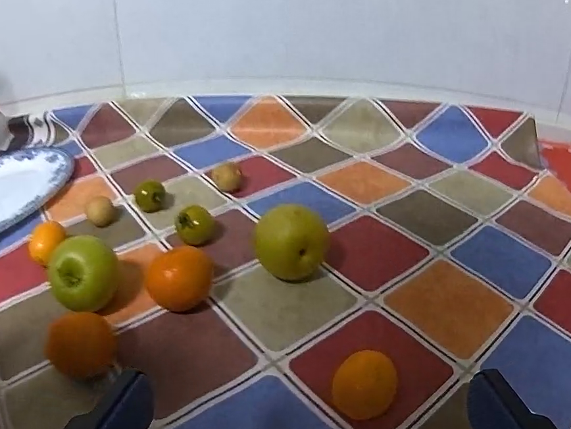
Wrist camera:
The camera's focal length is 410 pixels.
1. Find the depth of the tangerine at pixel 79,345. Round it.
18 cm
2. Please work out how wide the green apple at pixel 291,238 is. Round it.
5 cm
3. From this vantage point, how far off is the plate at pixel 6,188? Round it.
37 cm
